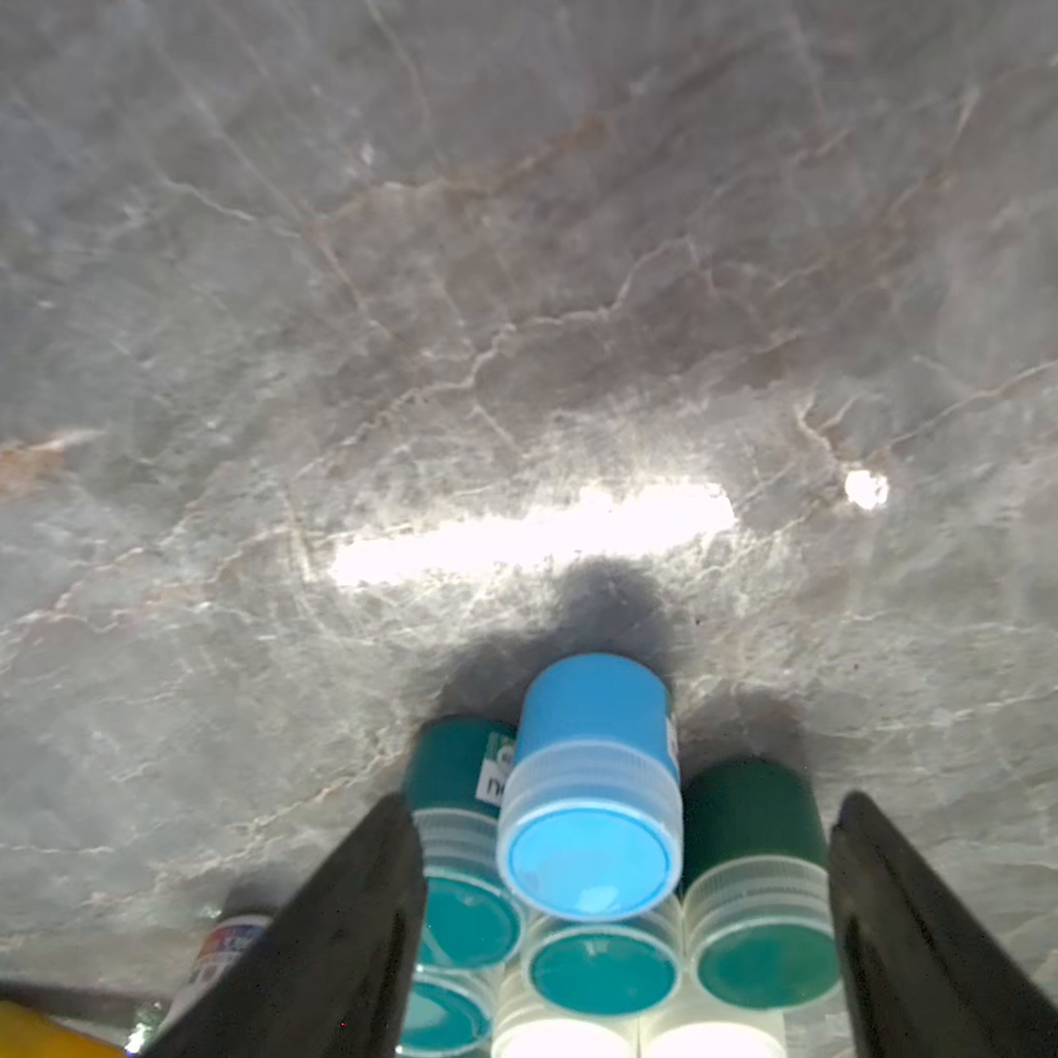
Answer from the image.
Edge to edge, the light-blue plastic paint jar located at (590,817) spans 3.2 centimetres.
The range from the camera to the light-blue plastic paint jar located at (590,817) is 11.1 centimetres.
